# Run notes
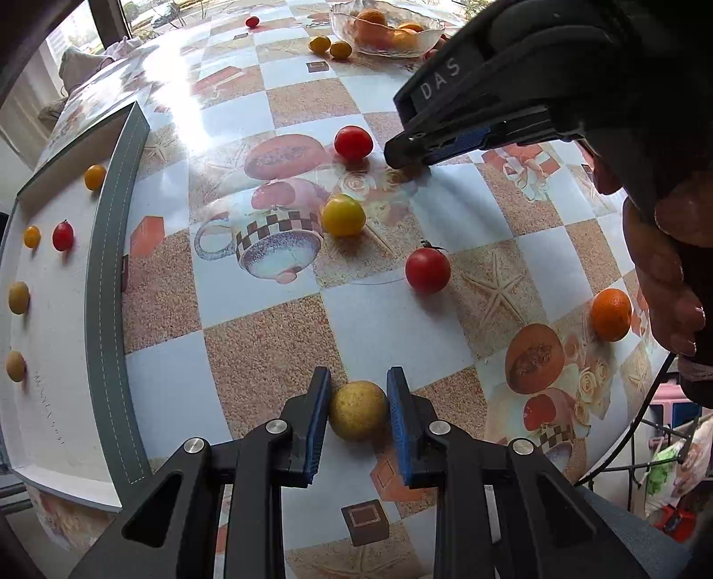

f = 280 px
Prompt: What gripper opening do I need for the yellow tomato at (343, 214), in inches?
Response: 0.9

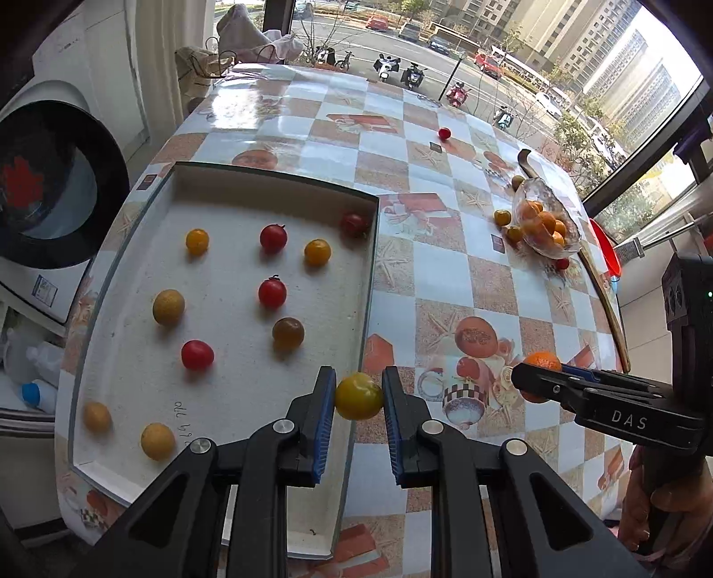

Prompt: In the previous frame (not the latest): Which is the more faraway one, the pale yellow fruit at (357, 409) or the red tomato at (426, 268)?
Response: red tomato

